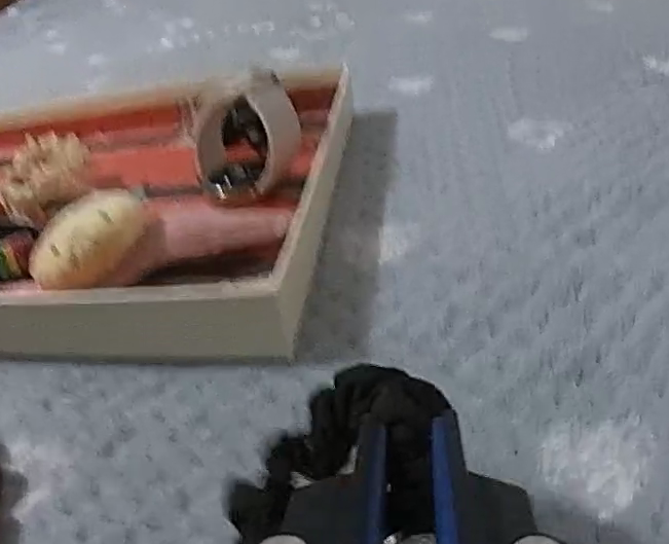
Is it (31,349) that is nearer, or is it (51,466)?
(51,466)

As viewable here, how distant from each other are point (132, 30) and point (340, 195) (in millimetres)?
632

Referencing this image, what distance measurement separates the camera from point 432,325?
0.787 ft

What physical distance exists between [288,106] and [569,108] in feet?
0.629

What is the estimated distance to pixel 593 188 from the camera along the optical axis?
296mm

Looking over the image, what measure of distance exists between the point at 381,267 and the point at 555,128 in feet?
0.538

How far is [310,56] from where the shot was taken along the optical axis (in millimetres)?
555

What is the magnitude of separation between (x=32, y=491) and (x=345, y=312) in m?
0.142

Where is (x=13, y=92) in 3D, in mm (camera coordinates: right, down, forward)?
(-388, -210, 668)

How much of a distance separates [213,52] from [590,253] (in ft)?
1.598

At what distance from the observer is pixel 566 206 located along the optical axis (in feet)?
0.949

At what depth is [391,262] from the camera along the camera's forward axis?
0.908ft

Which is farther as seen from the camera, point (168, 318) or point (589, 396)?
point (168, 318)

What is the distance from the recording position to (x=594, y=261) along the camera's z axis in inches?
9.87

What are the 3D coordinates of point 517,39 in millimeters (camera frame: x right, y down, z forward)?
(158, -206, 517)

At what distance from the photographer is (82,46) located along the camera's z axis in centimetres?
79.9

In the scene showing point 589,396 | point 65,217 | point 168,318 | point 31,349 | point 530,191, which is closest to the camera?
point 589,396

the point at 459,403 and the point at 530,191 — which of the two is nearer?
the point at 459,403

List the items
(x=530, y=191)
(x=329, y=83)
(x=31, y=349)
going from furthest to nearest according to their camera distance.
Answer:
(x=329, y=83) → (x=530, y=191) → (x=31, y=349)

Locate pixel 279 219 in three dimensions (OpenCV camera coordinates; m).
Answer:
(-0.027, -0.025, 0.304)

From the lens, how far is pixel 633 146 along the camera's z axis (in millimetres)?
328

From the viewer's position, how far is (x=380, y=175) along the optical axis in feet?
1.135

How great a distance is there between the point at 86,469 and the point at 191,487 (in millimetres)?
44
